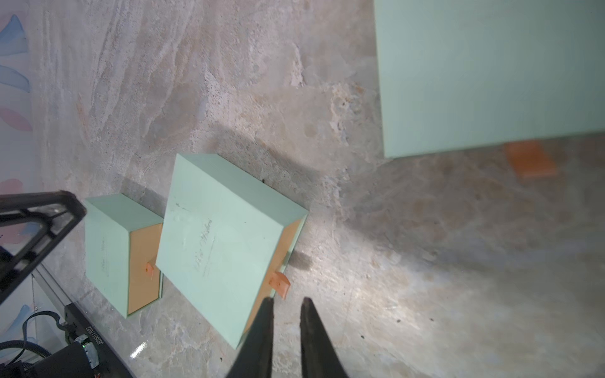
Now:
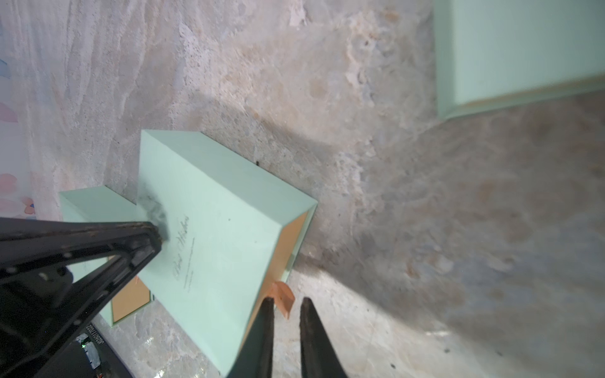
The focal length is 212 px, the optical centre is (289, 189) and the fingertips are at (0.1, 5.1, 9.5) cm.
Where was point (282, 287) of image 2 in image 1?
[280, 276]
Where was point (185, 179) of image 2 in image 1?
[210, 191]
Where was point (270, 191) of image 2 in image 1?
[273, 202]
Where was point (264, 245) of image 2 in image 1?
[270, 240]
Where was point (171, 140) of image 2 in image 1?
[198, 161]
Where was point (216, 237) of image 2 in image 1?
[233, 236]
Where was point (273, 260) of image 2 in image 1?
[275, 254]
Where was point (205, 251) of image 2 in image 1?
[223, 246]
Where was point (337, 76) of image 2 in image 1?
[323, 123]
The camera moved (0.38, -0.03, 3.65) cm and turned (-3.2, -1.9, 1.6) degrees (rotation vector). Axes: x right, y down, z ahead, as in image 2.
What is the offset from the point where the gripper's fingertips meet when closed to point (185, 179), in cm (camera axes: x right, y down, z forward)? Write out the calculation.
In image 1: (210, 191)
Lens distortion: small
Without the rotation = (210, 191) rotated by (3.2, 1.9, -1.6) degrees = (218, 181)
Parallax in x = 218 - 185 = 33 px
Pixels from centre = 218 - 289 = -71 px
Depth = (focal length * move right - pixels from centre * move ahead) / parallax = (212 * 0.38 - (-71) * 3.65) / 33 = (80.56 - (-259.15)) / 33 = 339.71 / 33 = 10.3 cm
Right of the camera = (x - centre x) * depth / focal length = (185 - 289) * 10.3 / 212 = -5.1 cm
Down from the camera = (y - centre y) * depth / focal length = (179 - 189) * 10.3 / 212 = -0.5 cm
Offset = (right, down, depth) - fingertips = (-5.1, -0.5, 10.3) - (0.1, 5.1, 9.5) = (-5.2, -5.6, 0.8) cm
Would the fingertips close on that exact spot? no
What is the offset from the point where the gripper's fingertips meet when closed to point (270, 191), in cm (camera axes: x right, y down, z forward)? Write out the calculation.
In image 1: (273, 202)
Lens distortion: small, but non-square pixels can throw off triangulation
Depth ~ 10.1 cm
Right of the camera = (x - centre x) * depth / focal length = (270 - 289) * 10.1 / 212 = -0.9 cm
Down from the camera = (y - centre y) * depth / focal length = (191 - 189) * 10.1 / 212 = 0.1 cm
Offset = (right, down, depth) - fingertips = (-0.9, 0.1, 10.1) - (0.1, 5.1, 9.5) = (-1.0, -5.0, 0.6) cm
Would the fingertips close on that exact spot? no
